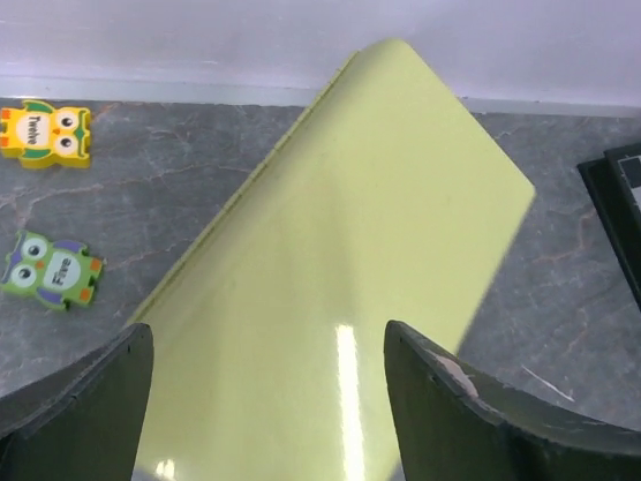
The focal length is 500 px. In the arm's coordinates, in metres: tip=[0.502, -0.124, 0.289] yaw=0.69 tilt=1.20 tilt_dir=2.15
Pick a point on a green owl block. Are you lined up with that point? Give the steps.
Green owl block: pixel (53, 270)
Where the gripper would land if lowered vertically: (220, 364)
Gap right in the image ≈ -0.103 m
Gap up in the image ≈ 0.089 m
Image right, in the arm's axes = (cos(yaw), sin(yaw)) = (cos(0.69), sin(0.69)) = (0.771, 0.637)
Image up, in the arm's axes = (-sin(yaw), cos(yaw)) = (-0.637, 0.771)
Move = gap right * image right + gap up * image up = -0.103 * (0.771, 0.637) + 0.089 * (-0.637, 0.771) = (-0.136, 0.003) m
Goal = tip + move = (0.502, -0.124) + (-0.136, 0.003) = (0.366, -0.121) m
Distance to move = sqrt((-0.136)^2 + 0.003^2) = 0.136 m
Lined up (within 0.02 m)? 0.136 >= 0.02, so no
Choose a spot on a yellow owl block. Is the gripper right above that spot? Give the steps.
Yellow owl block: pixel (44, 134)
Where the gripper would land if lowered vertically: (220, 364)
Gap right in the image ≈ -0.122 m
Gap up in the image ≈ 0.204 m
Image right, in the arm's axes = (cos(yaw), sin(yaw)) = (cos(0.69), sin(0.69)) = (0.771, 0.637)
Image up, in the arm's axes = (-sin(yaw), cos(yaw)) = (-0.637, 0.771)
Move = gap right * image right + gap up * image up = -0.122 * (0.771, 0.637) + 0.204 * (-0.637, 0.771) = (-0.224, 0.080) m
Goal = tip + move = (0.502, -0.124) + (-0.224, 0.080) = (0.278, -0.044) m
Distance to move = sqrt((-0.224)^2 + 0.080^2) = 0.238 m
Lined up (within 0.02 m)? 0.238 >= 0.02, so no
